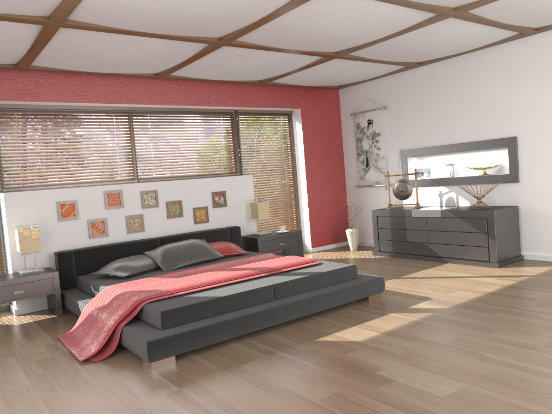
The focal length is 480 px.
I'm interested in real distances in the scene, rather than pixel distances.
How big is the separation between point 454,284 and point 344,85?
3539 millimetres

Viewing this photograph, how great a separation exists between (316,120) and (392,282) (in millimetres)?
3159

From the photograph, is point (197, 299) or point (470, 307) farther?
point (470, 307)

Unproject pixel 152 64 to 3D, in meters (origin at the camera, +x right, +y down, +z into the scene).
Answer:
(-1.22, -1.40, 4.76)

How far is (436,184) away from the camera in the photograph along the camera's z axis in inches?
245

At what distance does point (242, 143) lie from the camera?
6.62m

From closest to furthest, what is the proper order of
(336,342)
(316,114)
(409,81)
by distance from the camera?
(336,342), (409,81), (316,114)

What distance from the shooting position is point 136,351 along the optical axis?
123 inches

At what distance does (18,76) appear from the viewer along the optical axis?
484cm

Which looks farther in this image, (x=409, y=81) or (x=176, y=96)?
(x=409, y=81)

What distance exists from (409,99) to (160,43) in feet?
11.7

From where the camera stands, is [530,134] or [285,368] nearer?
[285,368]

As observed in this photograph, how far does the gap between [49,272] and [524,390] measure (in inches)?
156

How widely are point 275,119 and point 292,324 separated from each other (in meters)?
3.90

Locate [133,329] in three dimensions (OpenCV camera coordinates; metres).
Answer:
(-0.97, 0.83, 3.28)

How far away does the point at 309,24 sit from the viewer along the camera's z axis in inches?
154

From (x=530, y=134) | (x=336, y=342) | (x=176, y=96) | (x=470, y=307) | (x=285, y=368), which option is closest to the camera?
(x=285, y=368)

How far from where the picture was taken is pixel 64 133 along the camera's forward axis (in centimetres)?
532

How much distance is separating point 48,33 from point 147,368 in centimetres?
259

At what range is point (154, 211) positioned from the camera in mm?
5577

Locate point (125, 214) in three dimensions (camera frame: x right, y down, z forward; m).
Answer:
(-1.67, 0.08, 5.37)

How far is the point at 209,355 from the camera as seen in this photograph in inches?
126

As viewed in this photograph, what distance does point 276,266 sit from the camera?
4249mm
